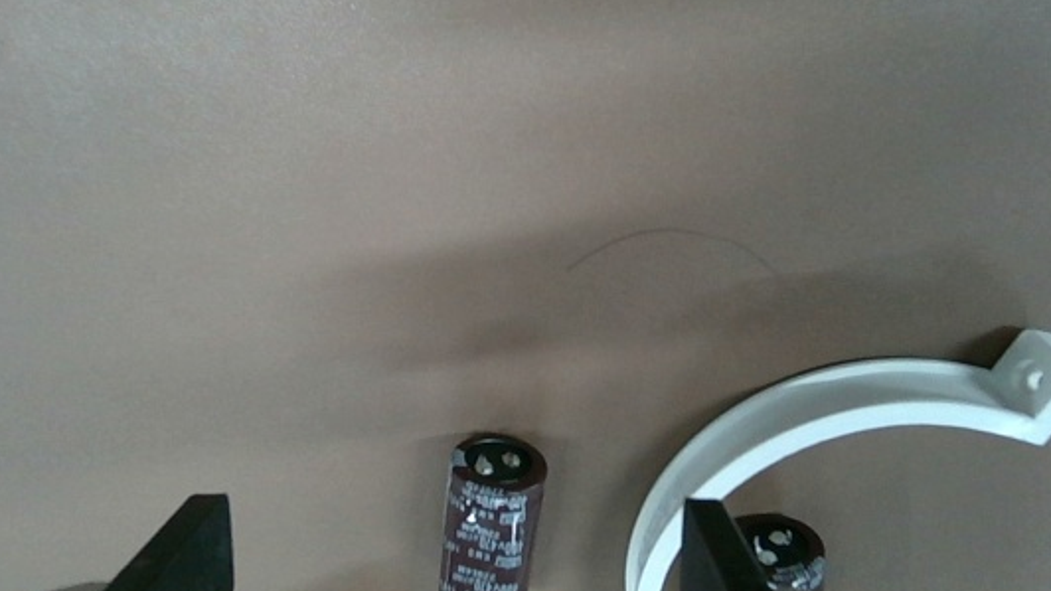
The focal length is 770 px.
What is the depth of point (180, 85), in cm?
21.3
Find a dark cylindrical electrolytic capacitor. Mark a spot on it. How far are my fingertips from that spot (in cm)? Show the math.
Where the fingertips would meet: pixel (456, 539), depth ≈ 16.4 cm
Dark cylindrical electrolytic capacitor: pixel (494, 469), depth ≈ 23.1 cm
Forward = object depth - fingertip depth = 23.1 - 16.4 = 6.7 cm
Right of the fingertips ≈ 0.8 cm
Down from the fingertips ≈ 0.4 cm
Distance = sqrt(forward^2 + right^2 + down^2) = sqrt(6.7^2 + 0.8^2 + 0.4^2) = 6.8 cm
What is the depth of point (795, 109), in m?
0.211
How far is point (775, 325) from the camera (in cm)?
23.2
